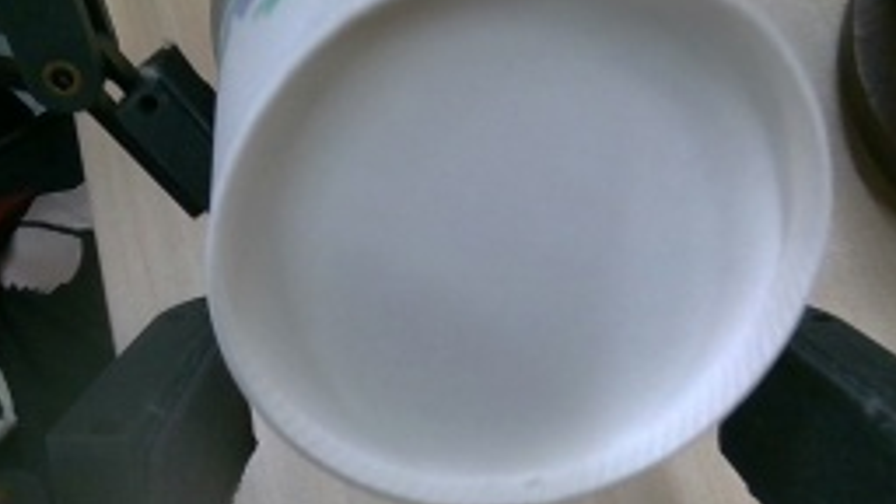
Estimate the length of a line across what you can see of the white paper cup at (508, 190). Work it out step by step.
Physical span ≈ 5.2 cm
Edge pixels: (215, 190), (827, 190)
Span in pixels = 827 − 215 = 612 px
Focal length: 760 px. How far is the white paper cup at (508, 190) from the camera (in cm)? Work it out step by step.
Distance from the camera = focal length × physical span ÷ span in pixels = 760 × 5.2 ÷ 612 = 6.5 cm
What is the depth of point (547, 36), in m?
0.058
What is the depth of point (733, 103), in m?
0.062
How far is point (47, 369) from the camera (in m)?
0.276
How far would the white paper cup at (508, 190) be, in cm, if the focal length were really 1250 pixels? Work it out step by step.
Distance from the camera = focal length × physical span ÷ span in pixels = 1250 × 5.2 ÷ 612 = 10.6 cm
